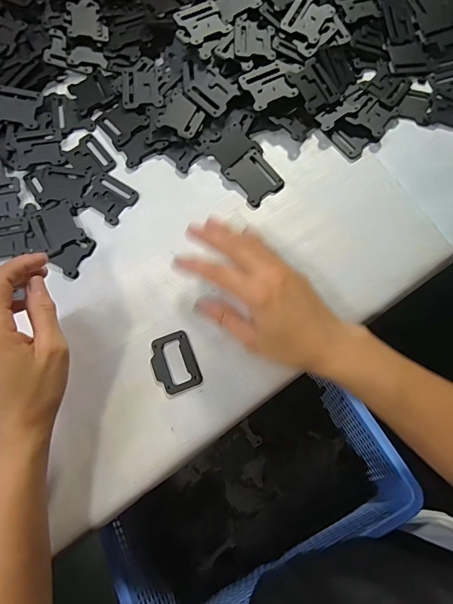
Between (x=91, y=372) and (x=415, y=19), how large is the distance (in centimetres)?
54.0

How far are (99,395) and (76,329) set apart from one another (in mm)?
66

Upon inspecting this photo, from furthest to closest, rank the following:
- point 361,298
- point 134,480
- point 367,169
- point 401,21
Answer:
point 401,21 > point 367,169 > point 361,298 > point 134,480

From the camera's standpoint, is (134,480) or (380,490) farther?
(380,490)

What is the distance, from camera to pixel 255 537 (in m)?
0.412

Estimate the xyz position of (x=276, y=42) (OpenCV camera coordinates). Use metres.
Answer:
(0.053, -0.277, 0.411)

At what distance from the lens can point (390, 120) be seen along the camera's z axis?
1.377ft

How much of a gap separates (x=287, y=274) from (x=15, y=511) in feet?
0.830

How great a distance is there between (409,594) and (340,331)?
0.531ft

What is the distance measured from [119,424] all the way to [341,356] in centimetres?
19.7

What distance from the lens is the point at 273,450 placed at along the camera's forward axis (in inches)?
17.35

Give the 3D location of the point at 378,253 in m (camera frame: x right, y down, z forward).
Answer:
(0.150, -0.047, 0.380)

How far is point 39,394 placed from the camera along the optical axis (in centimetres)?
26.9

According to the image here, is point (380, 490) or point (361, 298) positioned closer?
point (361, 298)

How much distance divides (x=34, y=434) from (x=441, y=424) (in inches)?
11.52

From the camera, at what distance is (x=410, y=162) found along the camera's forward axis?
16.01 inches

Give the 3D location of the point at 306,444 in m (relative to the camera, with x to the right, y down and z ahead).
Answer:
(0.092, 0.164, 0.443)

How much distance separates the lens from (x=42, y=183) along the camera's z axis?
0.403 m

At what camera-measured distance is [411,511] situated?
1.178ft

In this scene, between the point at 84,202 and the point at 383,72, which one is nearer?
the point at 84,202

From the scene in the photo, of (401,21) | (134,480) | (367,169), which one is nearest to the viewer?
(134,480)

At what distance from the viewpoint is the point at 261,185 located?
39.6cm

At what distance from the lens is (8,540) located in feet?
0.840
